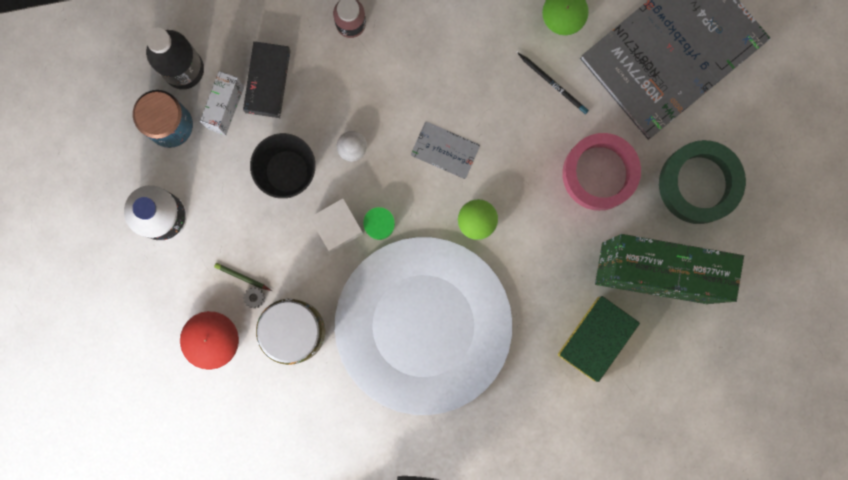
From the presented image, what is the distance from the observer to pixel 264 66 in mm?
2241

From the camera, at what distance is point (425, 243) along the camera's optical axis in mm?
2250

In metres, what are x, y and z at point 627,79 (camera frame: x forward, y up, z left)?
(2.254, 0.226, -0.287)

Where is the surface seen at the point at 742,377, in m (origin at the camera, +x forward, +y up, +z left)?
(2.257, -0.194, -0.450)

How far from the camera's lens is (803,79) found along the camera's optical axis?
7.485ft

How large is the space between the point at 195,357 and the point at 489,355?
409 mm

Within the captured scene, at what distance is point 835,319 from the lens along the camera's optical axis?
7.423 ft

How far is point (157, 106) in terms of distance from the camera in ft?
7.052

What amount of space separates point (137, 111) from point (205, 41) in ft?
0.607

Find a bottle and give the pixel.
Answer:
(155, 213)

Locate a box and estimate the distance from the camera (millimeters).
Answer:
(669, 269), 2051 millimeters

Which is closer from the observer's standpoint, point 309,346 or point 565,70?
point 309,346

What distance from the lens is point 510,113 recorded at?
227.5 cm

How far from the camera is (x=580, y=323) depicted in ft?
7.333

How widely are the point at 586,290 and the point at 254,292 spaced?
18.42 inches

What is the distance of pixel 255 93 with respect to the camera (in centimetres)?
223.9

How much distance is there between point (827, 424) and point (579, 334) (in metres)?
0.378
